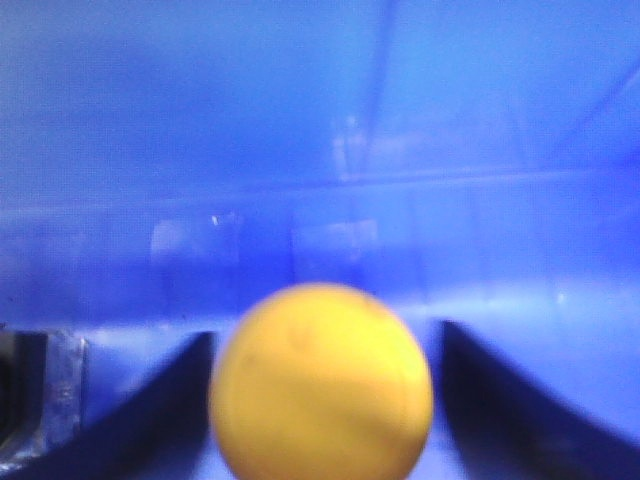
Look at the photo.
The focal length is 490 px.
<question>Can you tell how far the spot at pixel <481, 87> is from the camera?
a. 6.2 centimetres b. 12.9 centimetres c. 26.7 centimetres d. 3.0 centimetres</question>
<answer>b</answer>
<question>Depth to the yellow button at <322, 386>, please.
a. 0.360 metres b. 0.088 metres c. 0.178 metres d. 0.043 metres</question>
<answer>b</answer>
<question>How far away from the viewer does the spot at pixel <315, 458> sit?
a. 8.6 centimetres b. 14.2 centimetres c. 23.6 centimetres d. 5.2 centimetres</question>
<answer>a</answer>
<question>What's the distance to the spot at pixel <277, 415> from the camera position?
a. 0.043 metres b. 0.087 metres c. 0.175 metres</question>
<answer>b</answer>
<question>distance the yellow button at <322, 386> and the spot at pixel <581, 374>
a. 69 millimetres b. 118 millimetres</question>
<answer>b</answer>
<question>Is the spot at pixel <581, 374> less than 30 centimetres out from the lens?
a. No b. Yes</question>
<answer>b</answer>
